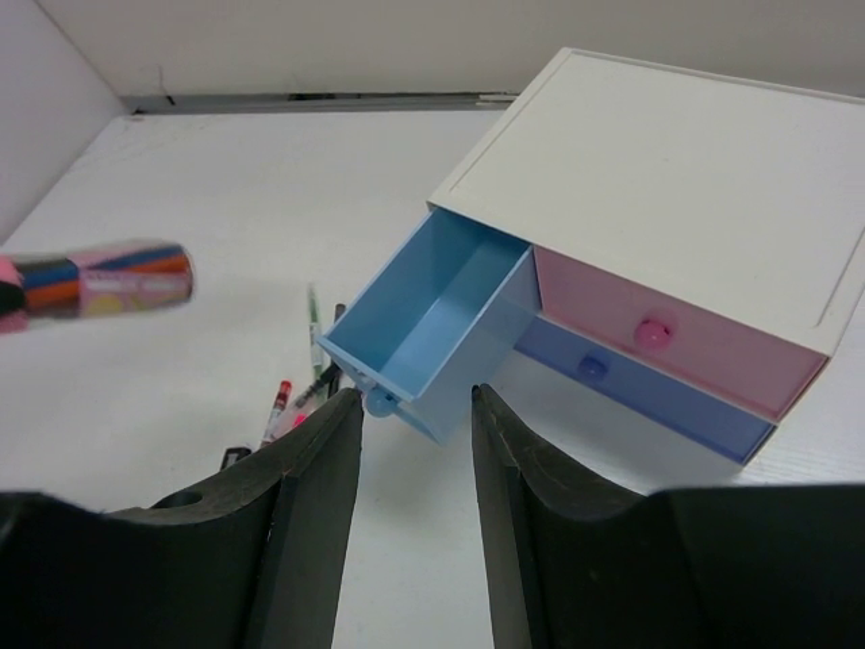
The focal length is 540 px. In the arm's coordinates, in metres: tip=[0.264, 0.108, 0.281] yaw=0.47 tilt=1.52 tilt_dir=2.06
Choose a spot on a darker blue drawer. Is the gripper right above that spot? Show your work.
Darker blue drawer: at (635, 391)
Going straight down, the gripper lands at: (524, 584)
Offset right in the image ≈ 0.093 m
Offset up in the image ≈ 0.112 m
Image right, in the arm's axes = (cos(yaw), sin(yaw)) = (cos(0.47), sin(0.47)) = (0.892, 0.453)
Image up, in the arm's axes = (-sin(yaw), cos(yaw)) = (-0.453, 0.892)
Move = offset right * image right + offset up * image up = 0.093 * (0.892, 0.453) + 0.112 * (-0.453, 0.892) = (0.032, 0.142) m
Goal = tip + move = (0.264, 0.108) + (0.032, 0.142) = (0.296, 0.250) m
Length of the move = sqrt(0.032^2 + 0.142^2) = 0.146 m
Lined up (within 0.02 m)? 0.146 >= 0.02, so no
